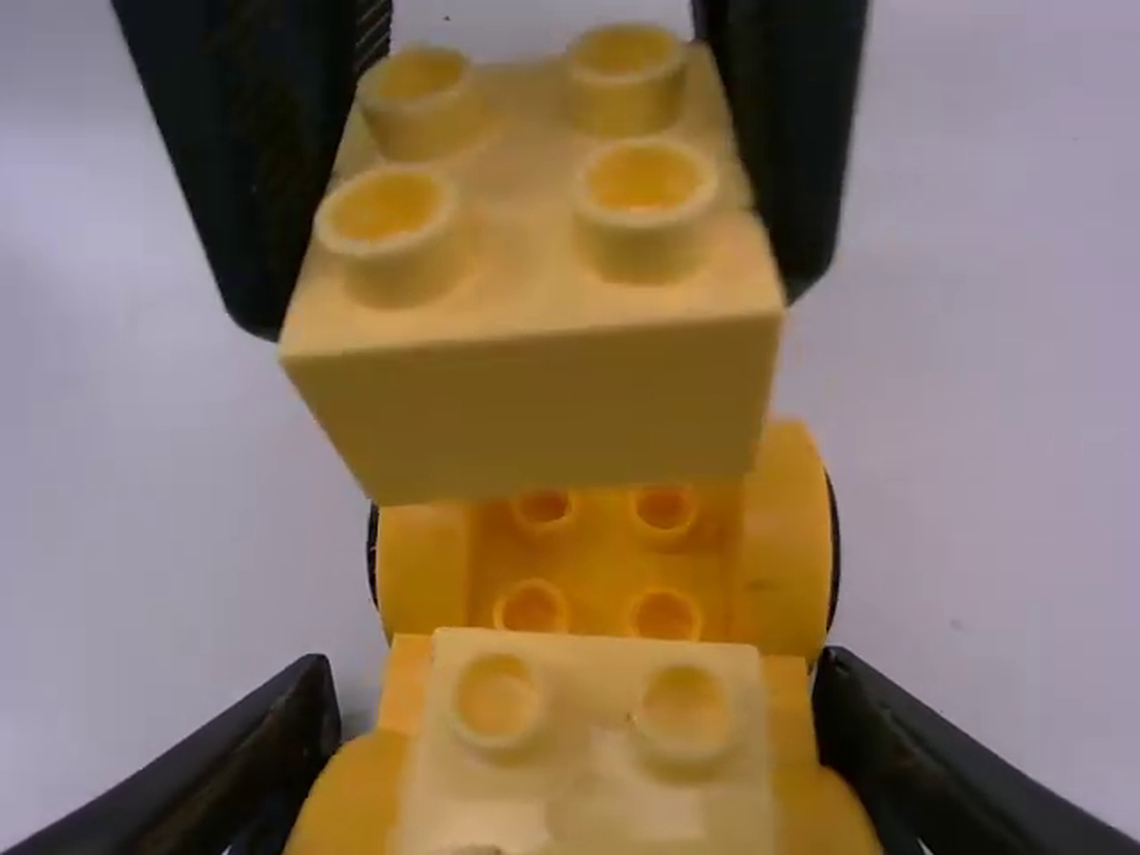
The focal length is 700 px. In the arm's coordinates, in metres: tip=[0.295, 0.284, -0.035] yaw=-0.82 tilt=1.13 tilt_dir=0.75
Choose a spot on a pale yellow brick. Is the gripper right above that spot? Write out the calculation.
Pale yellow brick: pixel (588, 720)
Going straight down, the gripper lands at: (577, 691)
Gap right in the image ≈ 0.000 m
Gap up in the image ≈ -0.014 m
Image right, in the arm's axes = (cos(yaw), sin(yaw)) = (cos(-0.82), sin(-0.82)) = (0.682, -0.731)
Image up, in the arm's axes = (-sin(yaw), cos(yaw)) = (0.731, 0.682)
Move = gap right × image right + gap up × image up = 0.000 × (0.682, -0.731) + (-0.014) × (0.731, 0.682) = (-0.010, -0.010) m
Target = tip + move = (0.295, 0.284) + (-0.010, -0.010) = (0.285, 0.274) m
Length of the move = √((-0.010)² + (-0.010)²) = 0.014 m
Lined up (within 0.02 m)? 0.014 < 0.02, so yes
